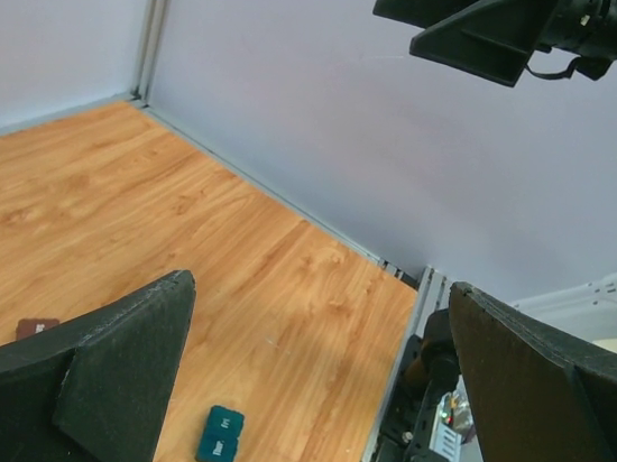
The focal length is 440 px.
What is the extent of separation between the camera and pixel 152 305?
0.115m

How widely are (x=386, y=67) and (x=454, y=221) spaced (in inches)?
12.41

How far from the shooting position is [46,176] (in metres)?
0.669

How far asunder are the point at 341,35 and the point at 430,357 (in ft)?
1.816

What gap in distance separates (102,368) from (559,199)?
0.816 metres

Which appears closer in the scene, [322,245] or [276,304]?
[276,304]

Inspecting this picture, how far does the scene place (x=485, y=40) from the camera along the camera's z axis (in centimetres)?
29.4

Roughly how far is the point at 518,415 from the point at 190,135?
3.166 feet

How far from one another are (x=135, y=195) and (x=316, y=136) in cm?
36.1

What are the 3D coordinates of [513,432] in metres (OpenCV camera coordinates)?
(0.045, 0.044, 0.094)

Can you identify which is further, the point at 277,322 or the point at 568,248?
the point at 568,248

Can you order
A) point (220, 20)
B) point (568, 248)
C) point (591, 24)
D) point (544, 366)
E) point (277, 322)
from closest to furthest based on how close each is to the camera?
1. point (544, 366)
2. point (591, 24)
3. point (277, 322)
4. point (568, 248)
5. point (220, 20)

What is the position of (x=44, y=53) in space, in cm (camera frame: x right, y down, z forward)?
(-43.1, -29.0, 71.7)

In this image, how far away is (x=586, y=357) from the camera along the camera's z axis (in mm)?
80

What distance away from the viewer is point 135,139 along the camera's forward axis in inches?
32.36

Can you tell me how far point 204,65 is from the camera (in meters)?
0.896

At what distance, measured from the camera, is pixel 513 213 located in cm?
78.9

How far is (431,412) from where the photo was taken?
62.5cm

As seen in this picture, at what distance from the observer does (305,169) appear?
918mm

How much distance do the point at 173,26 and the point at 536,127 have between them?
715 millimetres

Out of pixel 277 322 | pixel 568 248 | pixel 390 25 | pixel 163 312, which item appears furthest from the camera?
pixel 568 248

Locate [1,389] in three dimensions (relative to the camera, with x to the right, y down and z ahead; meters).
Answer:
(-0.043, 0.022, 0.063)

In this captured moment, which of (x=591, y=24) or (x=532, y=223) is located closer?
(x=591, y=24)
